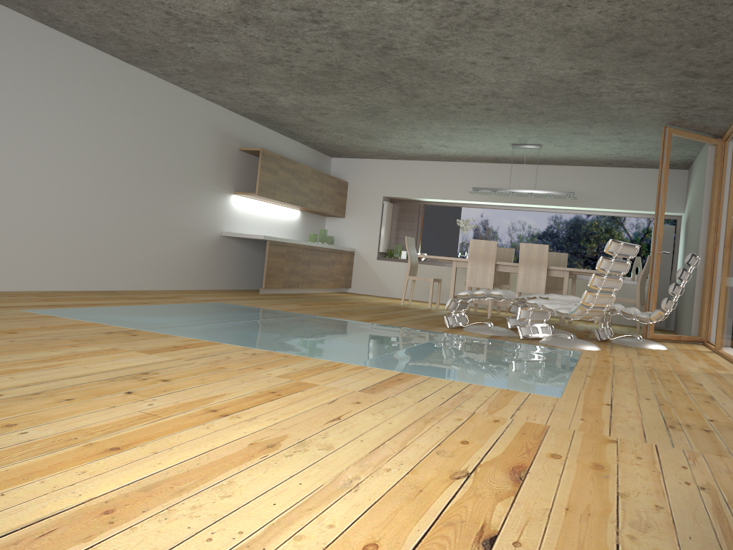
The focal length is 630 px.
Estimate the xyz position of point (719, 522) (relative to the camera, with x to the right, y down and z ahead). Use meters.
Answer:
(0.90, 0.68, 1.61)

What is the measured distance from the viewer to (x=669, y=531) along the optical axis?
1.52 m

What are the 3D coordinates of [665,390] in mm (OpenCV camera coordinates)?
(1736, 782, 3685)

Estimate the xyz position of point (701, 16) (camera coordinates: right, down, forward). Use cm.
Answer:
(227, -162, 430)

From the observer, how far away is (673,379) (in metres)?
4.18

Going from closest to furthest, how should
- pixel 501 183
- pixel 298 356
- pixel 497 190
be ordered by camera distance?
pixel 298 356 → pixel 497 190 → pixel 501 183

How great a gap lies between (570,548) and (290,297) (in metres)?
7.39

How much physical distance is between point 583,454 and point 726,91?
4969 mm

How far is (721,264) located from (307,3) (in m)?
5.74

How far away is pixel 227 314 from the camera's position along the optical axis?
220 inches

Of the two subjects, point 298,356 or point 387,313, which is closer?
point 298,356

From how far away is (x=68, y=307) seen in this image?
16.1 ft

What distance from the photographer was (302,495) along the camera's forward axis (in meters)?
1.52

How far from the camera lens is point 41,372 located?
2.56m

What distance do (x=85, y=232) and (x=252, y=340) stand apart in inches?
130

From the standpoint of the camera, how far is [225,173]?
8655 mm

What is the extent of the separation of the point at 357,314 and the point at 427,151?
421cm

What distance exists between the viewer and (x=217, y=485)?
1532 millimetres

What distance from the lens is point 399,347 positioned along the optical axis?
175 inches

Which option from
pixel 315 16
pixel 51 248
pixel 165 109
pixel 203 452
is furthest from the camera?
pixel 165 109

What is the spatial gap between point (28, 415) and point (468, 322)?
228 inches

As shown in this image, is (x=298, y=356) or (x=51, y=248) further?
(x=51, y=248)

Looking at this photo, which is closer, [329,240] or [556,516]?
[556,516]
